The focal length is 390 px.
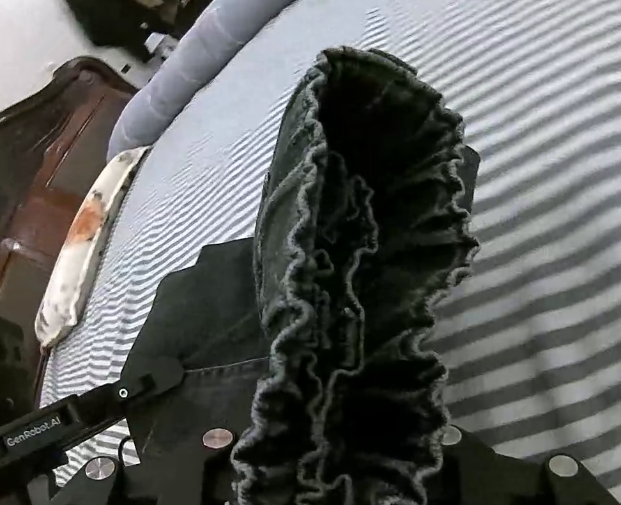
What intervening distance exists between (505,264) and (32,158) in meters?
1.90

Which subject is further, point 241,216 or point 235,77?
point 235,77

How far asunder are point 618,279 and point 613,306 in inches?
0.49

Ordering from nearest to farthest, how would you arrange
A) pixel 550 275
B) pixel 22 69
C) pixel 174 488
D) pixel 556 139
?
pixel 174 488 < pixel 550 275 < pixel 556 139 < pixel 22 69

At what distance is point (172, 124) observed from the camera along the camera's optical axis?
1.17 m

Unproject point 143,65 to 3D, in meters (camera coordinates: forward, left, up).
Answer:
(2.178, 1.091, 1.207)

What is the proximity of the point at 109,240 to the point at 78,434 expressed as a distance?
102.5 centimetres

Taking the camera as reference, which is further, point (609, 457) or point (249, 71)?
point (249, 71)

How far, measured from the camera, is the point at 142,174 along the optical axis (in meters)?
1.13

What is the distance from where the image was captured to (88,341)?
741 millimetres

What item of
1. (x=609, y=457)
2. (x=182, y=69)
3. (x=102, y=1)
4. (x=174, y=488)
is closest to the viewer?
(x=174, y=488)

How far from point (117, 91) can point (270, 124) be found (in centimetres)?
184.1

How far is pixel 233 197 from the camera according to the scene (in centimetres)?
46.7

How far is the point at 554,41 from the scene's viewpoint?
0.21 m

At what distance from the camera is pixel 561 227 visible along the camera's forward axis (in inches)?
6.33

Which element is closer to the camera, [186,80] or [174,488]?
[174,488]

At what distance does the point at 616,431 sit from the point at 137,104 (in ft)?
4.79

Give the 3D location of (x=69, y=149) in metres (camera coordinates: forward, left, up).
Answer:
(1.548, 1.127, 0.481)

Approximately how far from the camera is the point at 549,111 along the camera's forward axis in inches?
7.71

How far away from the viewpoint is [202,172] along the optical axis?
62.1cm

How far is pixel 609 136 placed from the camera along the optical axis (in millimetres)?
159

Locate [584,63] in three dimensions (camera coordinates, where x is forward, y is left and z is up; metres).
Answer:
(0.187, -0.175, 0.124)

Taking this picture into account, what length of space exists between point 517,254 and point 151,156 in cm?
124.3
